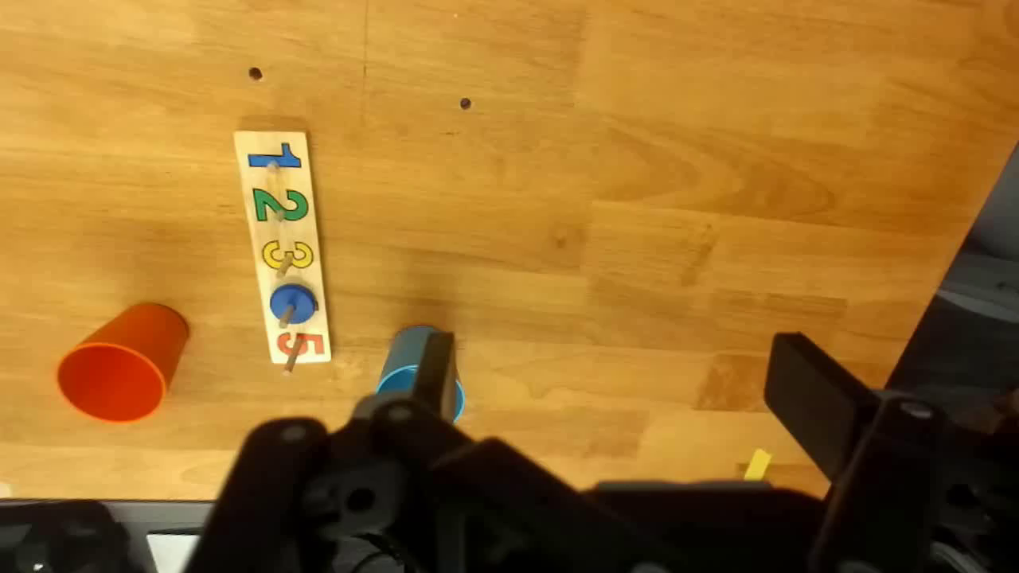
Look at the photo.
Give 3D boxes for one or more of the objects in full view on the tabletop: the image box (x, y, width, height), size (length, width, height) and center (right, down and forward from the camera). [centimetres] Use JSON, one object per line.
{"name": "wooden number peg board", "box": [235, 131, 96, 239], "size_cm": [21.1, 5.8, 2.6], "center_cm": [-19.2, -2.3, 50.0]}
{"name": "orange cup", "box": [57, 303, 132, 120], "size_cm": [8.0, 7.4, 8.9], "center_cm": [-31.6, 5.6, 49.1]}

